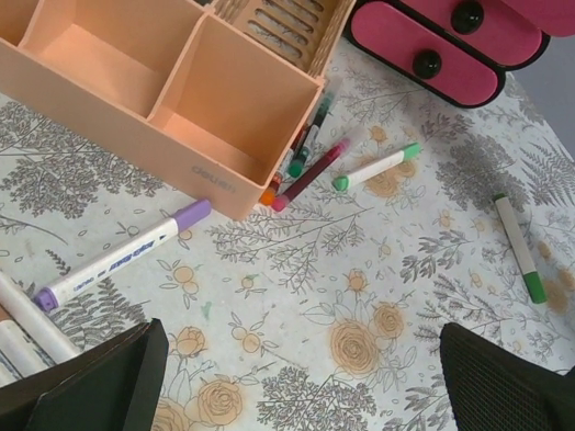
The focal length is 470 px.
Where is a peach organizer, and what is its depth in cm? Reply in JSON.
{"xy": [202, 122], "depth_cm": 35.2}
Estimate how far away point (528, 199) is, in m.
0.539
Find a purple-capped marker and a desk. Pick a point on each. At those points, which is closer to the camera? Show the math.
Purple-capped marker: at (123, 256), depth ≈ 27.4 cm
Desk: at (455, 274), depth ≈ 42.1 cm
Comparison: 27.4 < 42.1
Closer: purple-capped marker
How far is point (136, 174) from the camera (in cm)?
31.4
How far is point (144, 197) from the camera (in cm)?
31.0
